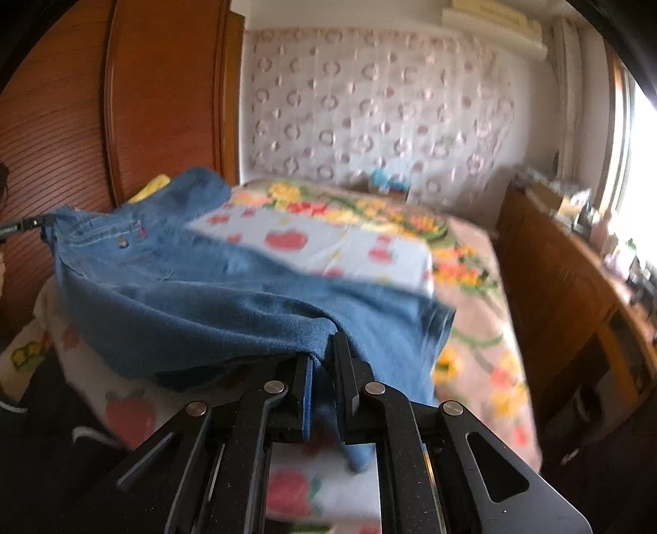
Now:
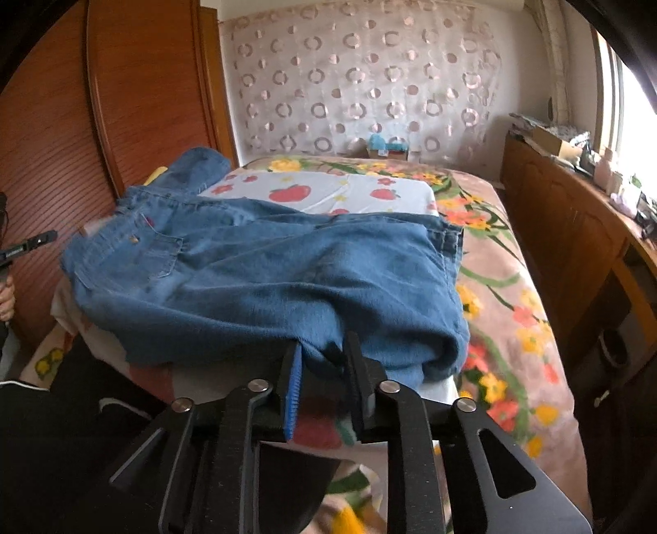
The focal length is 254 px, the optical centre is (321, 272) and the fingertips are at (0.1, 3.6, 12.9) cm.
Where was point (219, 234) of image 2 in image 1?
[212, 278]
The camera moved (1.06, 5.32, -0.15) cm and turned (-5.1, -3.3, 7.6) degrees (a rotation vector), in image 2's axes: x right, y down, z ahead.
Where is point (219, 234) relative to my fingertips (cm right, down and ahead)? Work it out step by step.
In image 1: (212, 278)
Lens distortion: too large to triangulate
Depth by eye ≈ 29.6 cm
Right of the camera ≈ -12.7 cm
Down from the camera ≈ -4.7 cm
Offset = (right, down, depth) - fingertips = (-12.7, -4.7, 29.6) - (0.1, 3.6, 12.9) = (-12.8, -8.3, 16.7) cm
Between the fingers? no
